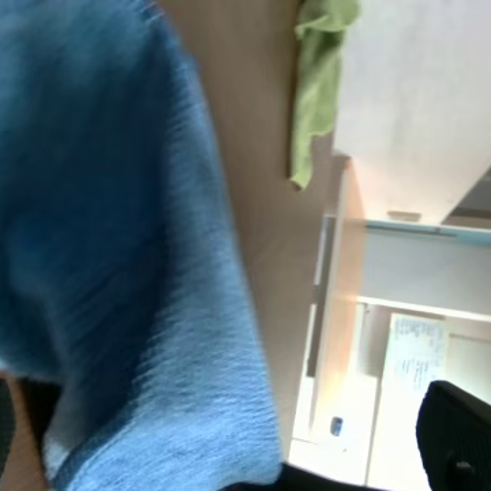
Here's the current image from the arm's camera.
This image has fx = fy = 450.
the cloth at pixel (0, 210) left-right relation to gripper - left
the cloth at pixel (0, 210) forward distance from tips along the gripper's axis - 67 millimetres
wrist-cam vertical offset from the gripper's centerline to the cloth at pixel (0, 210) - up by 18 millimetres
